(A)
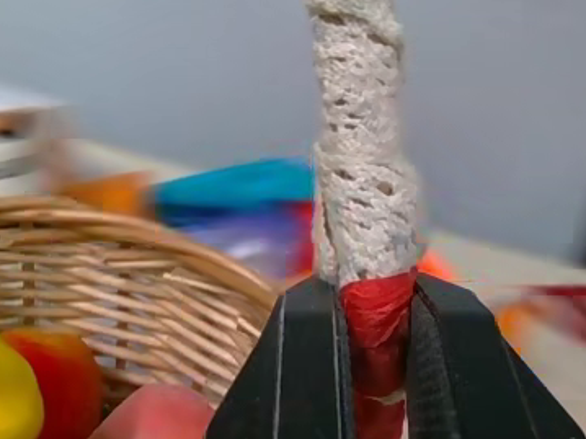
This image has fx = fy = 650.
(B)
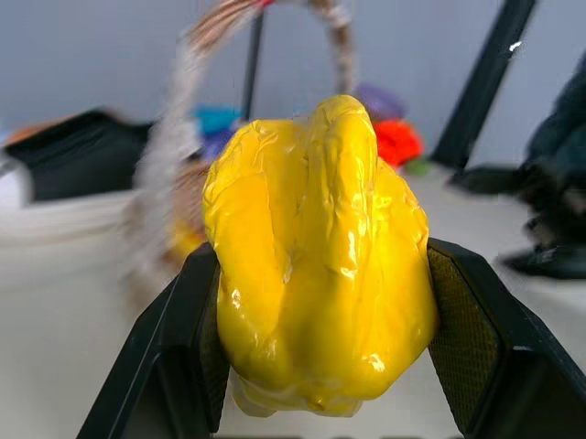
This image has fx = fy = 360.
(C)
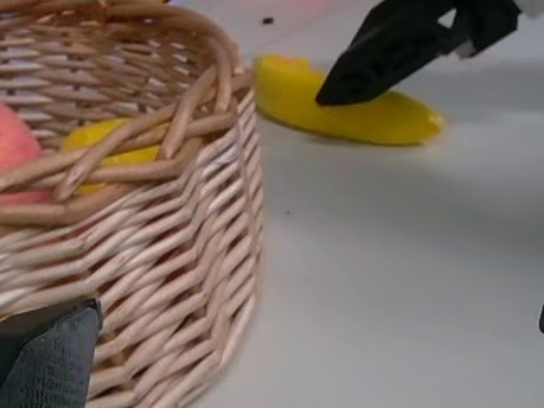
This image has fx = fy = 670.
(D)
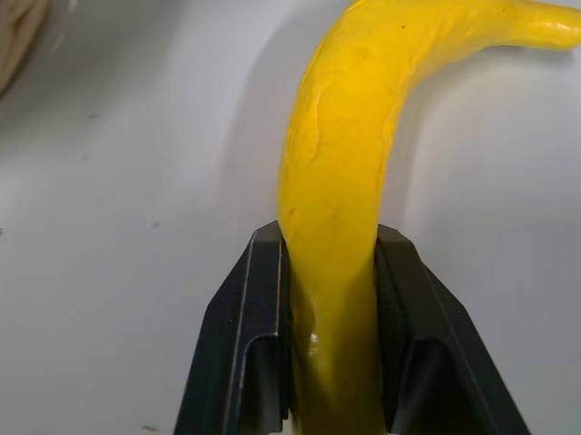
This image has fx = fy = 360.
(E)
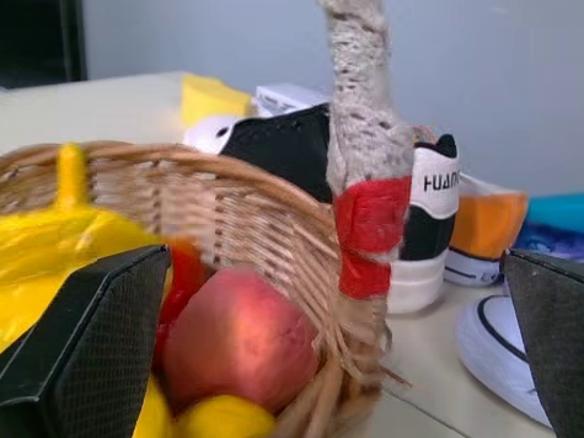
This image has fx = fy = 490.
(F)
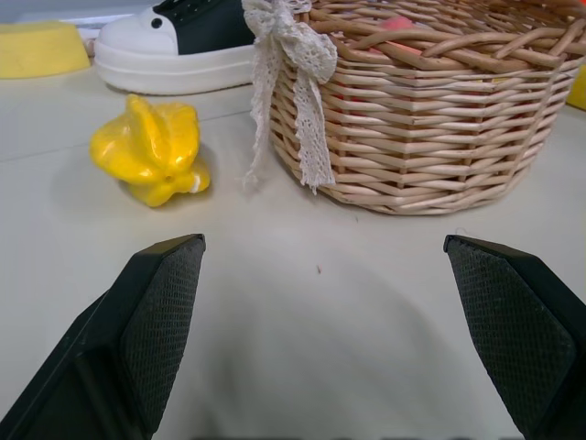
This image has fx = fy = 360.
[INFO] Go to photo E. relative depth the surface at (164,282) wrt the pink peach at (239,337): -9.3 cm
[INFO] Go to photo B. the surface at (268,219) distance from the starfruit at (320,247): 1.7 cm
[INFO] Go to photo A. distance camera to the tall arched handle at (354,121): 8.9 cm
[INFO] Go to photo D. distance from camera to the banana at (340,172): 7.2 cm
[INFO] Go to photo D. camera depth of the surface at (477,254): 9.7 cm
